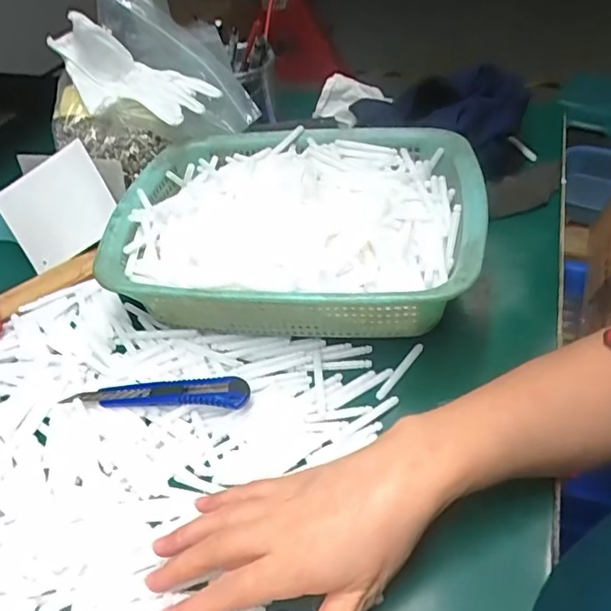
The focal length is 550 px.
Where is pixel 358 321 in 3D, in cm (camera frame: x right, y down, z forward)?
(3.9, 1.2, 39.9)

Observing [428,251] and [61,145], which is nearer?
[428,251]

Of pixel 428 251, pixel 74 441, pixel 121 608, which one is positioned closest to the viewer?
pixel 121 608

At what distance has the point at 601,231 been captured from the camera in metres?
0.73

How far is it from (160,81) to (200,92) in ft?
0.12

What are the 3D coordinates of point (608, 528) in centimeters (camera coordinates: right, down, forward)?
(14.7, 10.8, 26.5)

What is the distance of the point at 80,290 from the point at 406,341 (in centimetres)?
28.5

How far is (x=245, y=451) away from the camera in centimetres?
37.5

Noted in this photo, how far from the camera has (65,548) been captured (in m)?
0.34

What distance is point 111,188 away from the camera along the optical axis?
1.608 ft

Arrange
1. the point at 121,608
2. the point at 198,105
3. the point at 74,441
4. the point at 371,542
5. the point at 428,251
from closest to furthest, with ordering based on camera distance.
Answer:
the point at 371,542 < the point at 121,608 < the point at 74,441 < the point at 428,251 < the point at 198,105

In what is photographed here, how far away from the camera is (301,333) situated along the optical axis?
420 millimetres

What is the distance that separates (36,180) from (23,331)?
0.14 meters

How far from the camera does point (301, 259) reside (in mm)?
398

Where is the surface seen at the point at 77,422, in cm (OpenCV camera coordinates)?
(-16.4, 8.4, 39.1)

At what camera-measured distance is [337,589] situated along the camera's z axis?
27.7 cm

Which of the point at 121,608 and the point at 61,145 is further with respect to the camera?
the point at 61,145

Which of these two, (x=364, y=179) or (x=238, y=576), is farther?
(x=364, y=179)

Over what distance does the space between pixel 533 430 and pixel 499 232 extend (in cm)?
27.0

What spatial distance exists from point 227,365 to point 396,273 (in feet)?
0.48

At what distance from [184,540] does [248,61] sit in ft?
1.44

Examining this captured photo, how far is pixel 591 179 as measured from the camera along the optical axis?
1349 millimetres

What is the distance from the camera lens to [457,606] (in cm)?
30.8
